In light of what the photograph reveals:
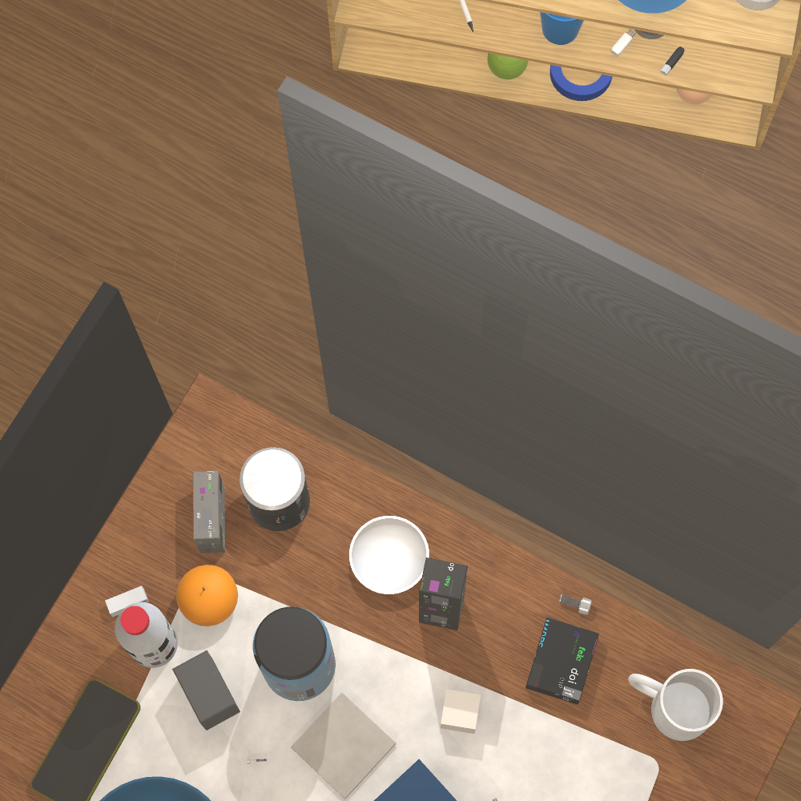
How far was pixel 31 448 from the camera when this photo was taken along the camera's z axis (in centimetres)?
211.8

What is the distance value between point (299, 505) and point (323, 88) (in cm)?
141.3

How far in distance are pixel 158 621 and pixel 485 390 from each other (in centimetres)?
72.6

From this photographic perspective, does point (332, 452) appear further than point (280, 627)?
Yes

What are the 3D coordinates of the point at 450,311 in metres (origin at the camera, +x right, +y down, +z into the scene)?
(0.064, -0.115, 2.360)

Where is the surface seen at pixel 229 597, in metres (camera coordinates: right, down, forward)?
(-0.195, 0.224, 2.094)

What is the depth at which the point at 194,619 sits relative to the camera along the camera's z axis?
2.095 metres

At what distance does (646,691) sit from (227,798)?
49.1 cm

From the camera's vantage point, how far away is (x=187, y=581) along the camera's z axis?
6.871 ft

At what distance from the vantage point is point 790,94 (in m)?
3.327

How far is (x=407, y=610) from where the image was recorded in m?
2.143

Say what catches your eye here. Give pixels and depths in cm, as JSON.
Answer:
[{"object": "block", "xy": [126, 600], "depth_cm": 213.1}, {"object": "box", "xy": [562, 661], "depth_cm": 209.6}]

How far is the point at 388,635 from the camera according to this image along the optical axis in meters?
2.135

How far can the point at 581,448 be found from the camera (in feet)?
8.478

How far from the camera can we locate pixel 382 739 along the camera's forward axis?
208.9 centimetres

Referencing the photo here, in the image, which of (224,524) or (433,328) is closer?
(224,524)

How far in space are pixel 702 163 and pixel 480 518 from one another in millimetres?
768
